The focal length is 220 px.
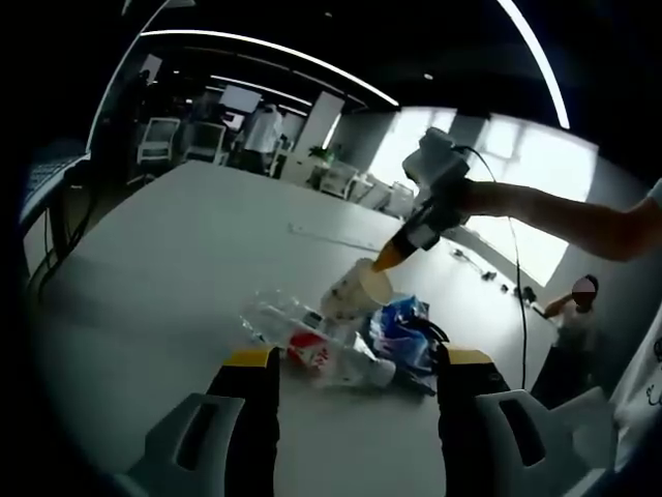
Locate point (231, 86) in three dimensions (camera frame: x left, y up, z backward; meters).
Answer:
(1.723, 2.406, -2.058)

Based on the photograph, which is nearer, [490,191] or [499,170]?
[490,191]

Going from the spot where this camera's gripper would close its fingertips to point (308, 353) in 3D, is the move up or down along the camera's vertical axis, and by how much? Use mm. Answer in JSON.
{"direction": "down", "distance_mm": 45}

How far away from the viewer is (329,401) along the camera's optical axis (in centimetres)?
18.7

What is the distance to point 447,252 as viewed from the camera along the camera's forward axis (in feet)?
3.914

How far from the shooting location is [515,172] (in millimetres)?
1935

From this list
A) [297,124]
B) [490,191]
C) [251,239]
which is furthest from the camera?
[297,124]

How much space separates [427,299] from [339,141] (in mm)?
5858

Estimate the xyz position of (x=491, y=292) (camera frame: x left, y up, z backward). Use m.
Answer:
(-0.655, -0.175, -0.860)

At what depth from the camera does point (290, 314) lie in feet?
0.693

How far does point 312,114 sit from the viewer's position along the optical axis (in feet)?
15.171

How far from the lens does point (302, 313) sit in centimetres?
21.7

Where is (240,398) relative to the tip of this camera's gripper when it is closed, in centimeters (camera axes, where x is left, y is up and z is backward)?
(3.8, -0.1, 6.5)

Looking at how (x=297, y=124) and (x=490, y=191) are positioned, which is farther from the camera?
(x=297, y=124)

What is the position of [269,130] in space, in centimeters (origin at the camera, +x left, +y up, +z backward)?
(99.4, 149.7, -220.0)

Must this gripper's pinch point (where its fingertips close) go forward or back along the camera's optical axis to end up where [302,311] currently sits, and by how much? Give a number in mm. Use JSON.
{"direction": "forward", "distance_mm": 96}

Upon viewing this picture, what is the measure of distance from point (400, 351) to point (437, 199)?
193mm

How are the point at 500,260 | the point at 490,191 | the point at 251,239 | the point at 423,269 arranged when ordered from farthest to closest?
the point at 500,260 → the point at 423,269 → the point at 251,239 → the point at 490,191

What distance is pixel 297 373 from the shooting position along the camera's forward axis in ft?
0.665

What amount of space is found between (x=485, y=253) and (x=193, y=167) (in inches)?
106.17

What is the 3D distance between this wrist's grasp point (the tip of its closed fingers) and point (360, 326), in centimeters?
18.2

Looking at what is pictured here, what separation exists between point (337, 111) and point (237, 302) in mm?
5973

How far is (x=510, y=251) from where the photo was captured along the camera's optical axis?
1.971 m

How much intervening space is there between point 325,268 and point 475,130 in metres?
3.209

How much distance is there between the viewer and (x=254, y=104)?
2.385 m

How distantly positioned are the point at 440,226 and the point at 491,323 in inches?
19.21
